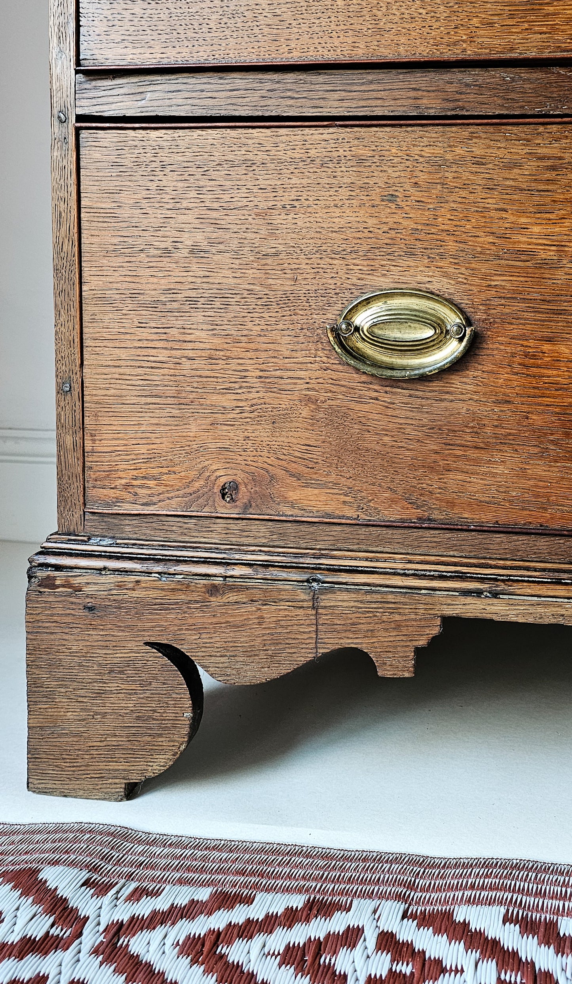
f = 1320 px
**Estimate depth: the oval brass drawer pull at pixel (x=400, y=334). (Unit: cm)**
83.0 cm

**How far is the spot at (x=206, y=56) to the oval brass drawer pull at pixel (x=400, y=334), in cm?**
21.2 cm

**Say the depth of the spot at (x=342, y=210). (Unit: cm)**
82.6 cm

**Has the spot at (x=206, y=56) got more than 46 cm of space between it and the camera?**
Yep

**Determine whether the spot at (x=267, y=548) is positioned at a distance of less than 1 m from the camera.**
Yep

